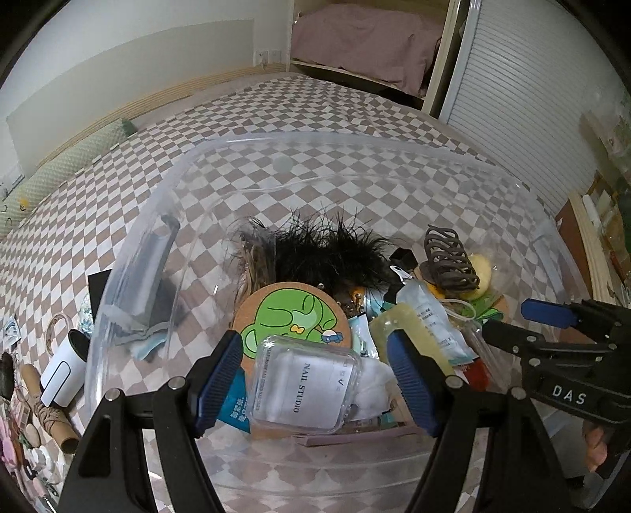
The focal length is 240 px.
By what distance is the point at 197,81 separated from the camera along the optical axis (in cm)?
73.7

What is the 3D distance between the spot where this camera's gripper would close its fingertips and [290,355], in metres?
0.039

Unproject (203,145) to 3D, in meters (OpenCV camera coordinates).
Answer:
(-0.099, -0.114, 0.183)

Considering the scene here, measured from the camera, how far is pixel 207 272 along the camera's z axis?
33.8 cm

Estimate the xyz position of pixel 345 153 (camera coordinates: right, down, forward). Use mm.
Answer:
(30, -110, 207)

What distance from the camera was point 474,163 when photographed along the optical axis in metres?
0.206

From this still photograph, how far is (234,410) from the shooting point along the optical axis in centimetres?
17.4

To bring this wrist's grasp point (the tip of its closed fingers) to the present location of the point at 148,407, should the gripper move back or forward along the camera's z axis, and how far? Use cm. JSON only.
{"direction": "back", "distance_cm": 7.0}

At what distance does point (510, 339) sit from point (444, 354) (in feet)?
0.282

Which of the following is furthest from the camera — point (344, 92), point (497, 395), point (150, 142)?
point (344, 92)

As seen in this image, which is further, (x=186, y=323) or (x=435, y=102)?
(x=435, y=102)

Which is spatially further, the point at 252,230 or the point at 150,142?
the point at 150,142

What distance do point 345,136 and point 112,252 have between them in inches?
17.13

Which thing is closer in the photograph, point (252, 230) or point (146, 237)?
point (146, 237)

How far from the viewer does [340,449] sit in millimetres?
216

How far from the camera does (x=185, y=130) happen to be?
0.595 meters

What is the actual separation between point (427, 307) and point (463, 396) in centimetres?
14.9

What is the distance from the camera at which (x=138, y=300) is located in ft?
0.396

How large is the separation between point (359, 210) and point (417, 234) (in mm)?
113

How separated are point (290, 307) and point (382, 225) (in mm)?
276

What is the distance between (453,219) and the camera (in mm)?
427

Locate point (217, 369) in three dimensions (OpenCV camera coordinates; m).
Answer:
(-0.037, 0.038, 0.082)

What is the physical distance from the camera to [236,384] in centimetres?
19.0

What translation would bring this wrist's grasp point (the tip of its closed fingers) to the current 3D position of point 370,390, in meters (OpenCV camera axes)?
(0.042, 0.053, 0.029)

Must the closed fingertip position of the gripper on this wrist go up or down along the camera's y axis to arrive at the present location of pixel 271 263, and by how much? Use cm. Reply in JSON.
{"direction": "up", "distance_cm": 4.2}

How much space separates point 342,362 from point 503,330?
0.117 m

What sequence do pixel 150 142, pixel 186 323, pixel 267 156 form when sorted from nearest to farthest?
pixel 267 156, pixel 186 323, pixel 150 142
